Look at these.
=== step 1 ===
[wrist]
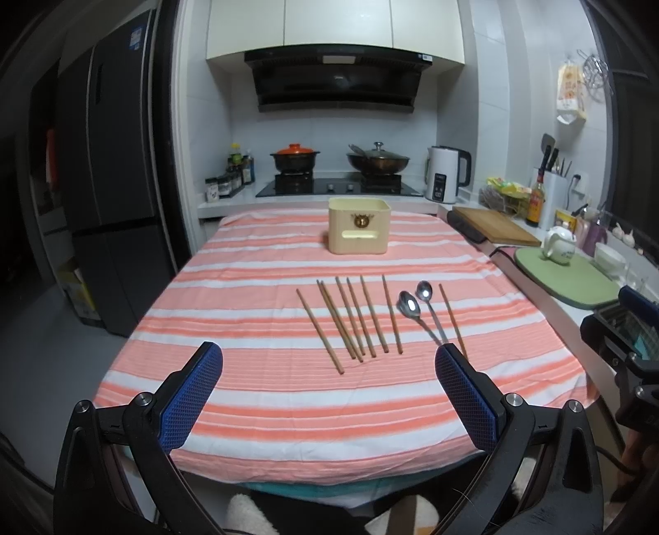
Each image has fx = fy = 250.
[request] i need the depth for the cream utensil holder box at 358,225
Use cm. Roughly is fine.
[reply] 64 cm
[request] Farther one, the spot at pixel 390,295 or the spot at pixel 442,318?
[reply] the spot at pixel 390,295
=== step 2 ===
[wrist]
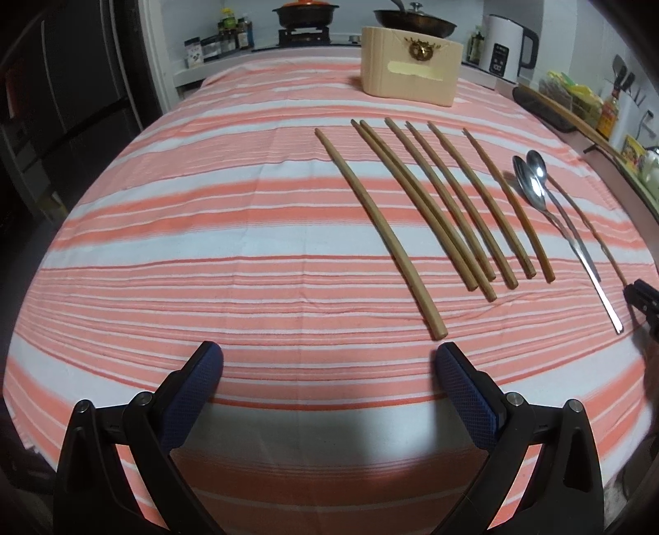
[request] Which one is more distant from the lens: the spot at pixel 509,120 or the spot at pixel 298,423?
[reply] the spot at pixel 509,120
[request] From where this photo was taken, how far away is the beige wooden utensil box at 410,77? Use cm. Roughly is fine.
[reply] 30 cm
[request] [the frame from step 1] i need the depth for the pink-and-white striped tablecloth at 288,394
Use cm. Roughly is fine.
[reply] 31 cm
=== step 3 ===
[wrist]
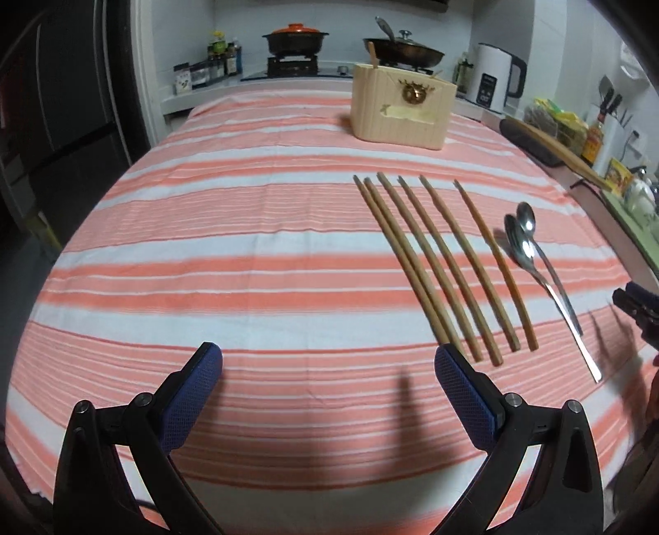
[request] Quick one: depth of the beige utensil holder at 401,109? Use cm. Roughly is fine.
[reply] 32 cm
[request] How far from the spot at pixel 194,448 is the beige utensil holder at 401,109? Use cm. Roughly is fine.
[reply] 45 cm
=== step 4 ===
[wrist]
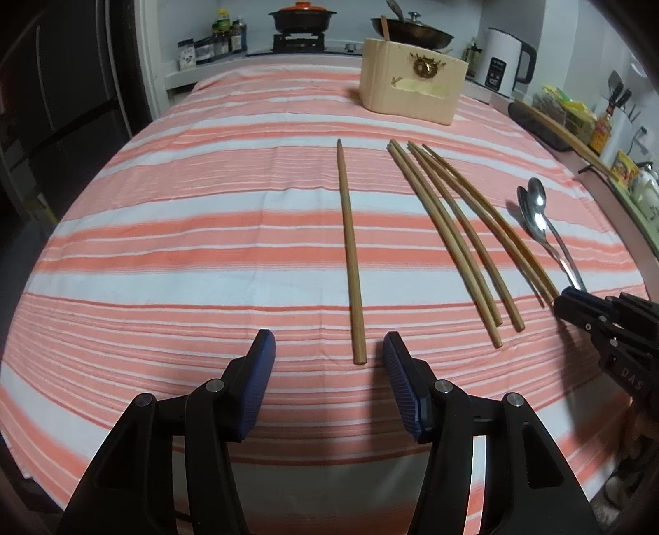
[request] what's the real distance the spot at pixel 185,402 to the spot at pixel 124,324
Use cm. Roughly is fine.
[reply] 10 cm
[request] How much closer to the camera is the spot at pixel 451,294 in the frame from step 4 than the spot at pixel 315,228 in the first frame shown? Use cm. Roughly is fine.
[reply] 69 cm
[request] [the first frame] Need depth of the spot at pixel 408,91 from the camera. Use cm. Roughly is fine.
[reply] 107 cm
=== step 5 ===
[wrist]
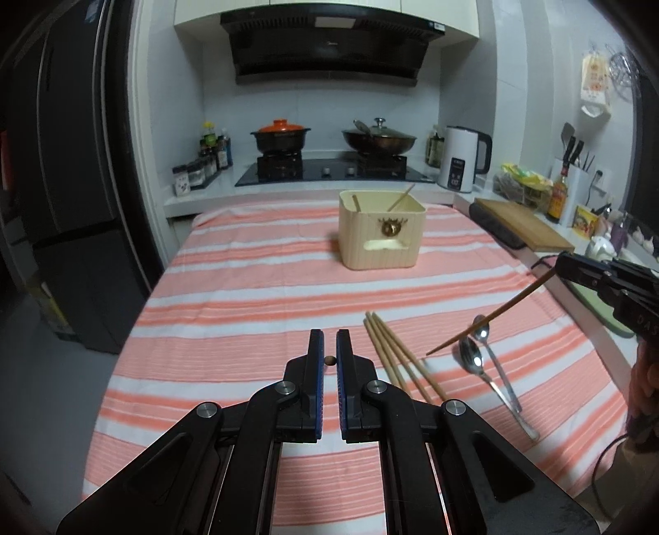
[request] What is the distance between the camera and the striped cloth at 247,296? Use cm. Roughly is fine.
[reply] 43 cm
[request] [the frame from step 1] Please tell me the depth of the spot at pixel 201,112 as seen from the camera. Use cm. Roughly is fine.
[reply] 88 cm
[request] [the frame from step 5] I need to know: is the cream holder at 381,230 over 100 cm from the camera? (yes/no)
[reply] no
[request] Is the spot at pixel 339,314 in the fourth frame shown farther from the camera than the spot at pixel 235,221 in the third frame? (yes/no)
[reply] no
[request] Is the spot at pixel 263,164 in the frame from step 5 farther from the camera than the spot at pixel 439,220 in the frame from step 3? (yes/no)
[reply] yes
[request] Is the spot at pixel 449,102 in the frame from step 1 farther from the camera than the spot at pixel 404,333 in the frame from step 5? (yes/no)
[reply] yes
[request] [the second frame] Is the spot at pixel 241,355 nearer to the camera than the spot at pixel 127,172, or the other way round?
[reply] the spot at pixel 241,355
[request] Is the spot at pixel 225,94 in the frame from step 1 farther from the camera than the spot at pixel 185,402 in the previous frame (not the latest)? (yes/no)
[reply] yes
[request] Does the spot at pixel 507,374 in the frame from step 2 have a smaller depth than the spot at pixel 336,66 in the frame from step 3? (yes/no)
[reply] yes
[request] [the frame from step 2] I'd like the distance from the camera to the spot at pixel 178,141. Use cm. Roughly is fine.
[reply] 26 cm
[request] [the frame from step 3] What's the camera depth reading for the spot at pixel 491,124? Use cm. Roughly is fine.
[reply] 56 cm
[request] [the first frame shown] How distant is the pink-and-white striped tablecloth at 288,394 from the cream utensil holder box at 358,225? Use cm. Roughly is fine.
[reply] 45 cm
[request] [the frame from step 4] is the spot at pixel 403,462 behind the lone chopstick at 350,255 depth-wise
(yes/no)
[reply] no
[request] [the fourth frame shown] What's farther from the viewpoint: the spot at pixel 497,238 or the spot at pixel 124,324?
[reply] the spot at pixel 497,238
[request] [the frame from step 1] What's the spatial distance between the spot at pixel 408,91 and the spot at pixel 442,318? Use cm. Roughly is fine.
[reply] 126 cm
